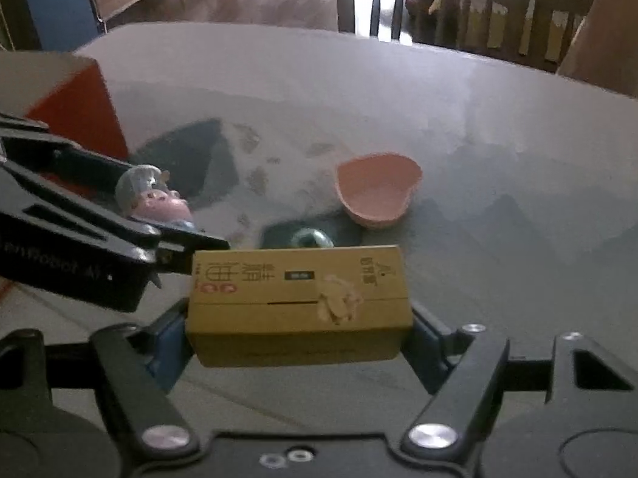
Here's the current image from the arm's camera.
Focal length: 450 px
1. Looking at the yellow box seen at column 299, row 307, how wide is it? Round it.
about 0.03 metres
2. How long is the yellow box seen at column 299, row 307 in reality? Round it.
about 0.06 metres
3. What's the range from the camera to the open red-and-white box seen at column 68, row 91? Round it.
about 0.32 metres
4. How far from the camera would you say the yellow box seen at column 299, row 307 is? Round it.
about 0.12 metres
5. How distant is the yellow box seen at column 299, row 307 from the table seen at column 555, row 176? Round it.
about 0.33 metres
